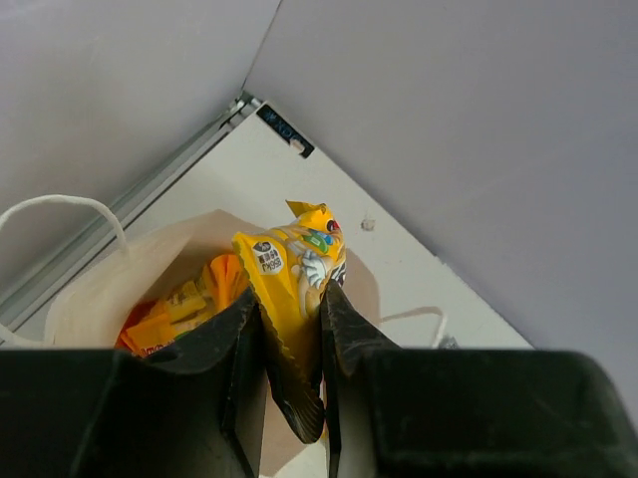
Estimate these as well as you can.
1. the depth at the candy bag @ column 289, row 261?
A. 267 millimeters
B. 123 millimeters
B
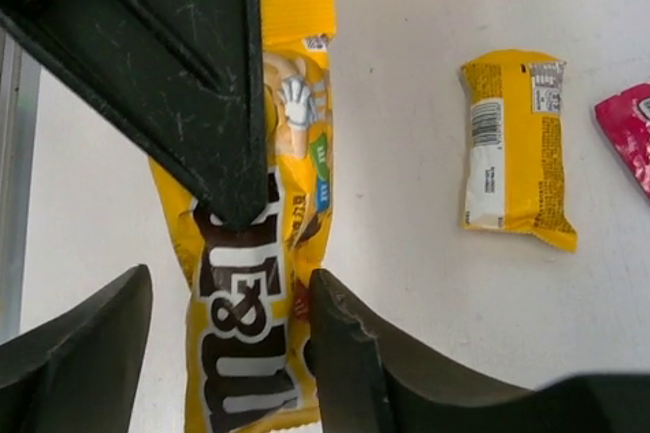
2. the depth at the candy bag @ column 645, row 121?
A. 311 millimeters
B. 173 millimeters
A
